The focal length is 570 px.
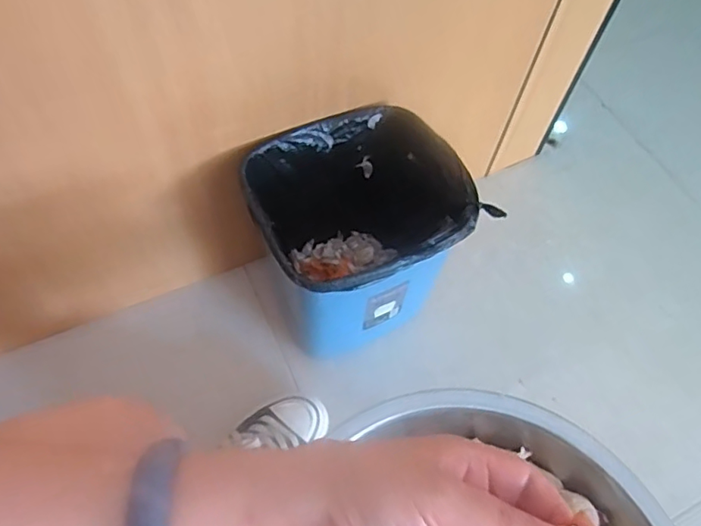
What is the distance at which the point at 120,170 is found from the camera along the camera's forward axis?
2.087ft

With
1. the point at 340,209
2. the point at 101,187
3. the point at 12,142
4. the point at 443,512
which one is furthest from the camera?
the point at 340,209

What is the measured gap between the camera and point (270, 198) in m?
0.737

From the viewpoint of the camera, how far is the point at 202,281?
899mm

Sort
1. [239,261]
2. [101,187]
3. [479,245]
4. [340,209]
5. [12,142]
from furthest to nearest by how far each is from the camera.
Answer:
[479,245] > [239,261] > [340,209] > [101,187] > [12,142]

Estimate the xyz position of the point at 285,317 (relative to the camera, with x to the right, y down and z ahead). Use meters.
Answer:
(-0.097, 0.081, 0.846)

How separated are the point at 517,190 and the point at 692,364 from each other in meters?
0.408

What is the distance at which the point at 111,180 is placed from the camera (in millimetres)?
643

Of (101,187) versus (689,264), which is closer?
(101,187)

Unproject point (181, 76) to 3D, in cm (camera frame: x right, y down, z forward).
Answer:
(-17.2, -19.0, 57.7)

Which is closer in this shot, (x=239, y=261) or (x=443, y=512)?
(x=443, y=512)

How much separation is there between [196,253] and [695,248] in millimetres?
852

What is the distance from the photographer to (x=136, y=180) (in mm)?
660

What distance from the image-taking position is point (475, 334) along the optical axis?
2.980 ft

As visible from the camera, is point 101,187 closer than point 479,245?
Yes

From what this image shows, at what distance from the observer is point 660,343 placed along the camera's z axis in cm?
88.8

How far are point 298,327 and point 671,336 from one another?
58.7 centimetres

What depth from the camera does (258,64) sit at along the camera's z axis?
0.607 meters

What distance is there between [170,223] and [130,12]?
1.015 feet

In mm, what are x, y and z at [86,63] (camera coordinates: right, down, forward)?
(-240, -181, 514)

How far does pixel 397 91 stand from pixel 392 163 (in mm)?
99

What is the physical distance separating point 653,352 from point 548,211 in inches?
11.81

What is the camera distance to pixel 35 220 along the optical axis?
645 mm
